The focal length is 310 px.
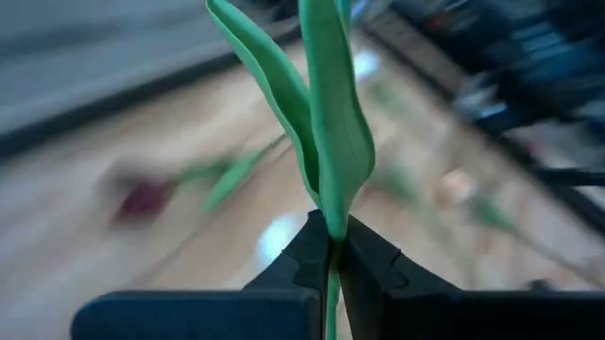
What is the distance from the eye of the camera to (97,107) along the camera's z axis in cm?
27.8

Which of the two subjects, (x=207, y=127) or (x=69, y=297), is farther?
(x=207, y=127)

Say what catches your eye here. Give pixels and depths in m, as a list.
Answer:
- leaves (330, 123): 0.081 m

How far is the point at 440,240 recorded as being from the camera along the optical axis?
1.254 ft

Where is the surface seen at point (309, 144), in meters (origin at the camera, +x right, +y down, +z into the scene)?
(0.001, -0.009, 0.097)

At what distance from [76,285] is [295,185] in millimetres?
205

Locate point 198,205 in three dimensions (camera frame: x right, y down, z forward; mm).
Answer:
(-97, 29, 276)

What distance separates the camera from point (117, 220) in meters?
0.239

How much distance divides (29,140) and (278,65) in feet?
0.835

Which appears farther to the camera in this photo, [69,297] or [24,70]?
[24,70]

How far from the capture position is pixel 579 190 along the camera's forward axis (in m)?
0.598

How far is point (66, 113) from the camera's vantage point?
26.0 cm

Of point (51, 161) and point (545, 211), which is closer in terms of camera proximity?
point (51, 161)

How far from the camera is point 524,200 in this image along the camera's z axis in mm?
526

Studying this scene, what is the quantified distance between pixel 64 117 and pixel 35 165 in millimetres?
47

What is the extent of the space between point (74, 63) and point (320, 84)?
0.339 m

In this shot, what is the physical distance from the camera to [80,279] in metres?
0.209

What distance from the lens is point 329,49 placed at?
74 mm
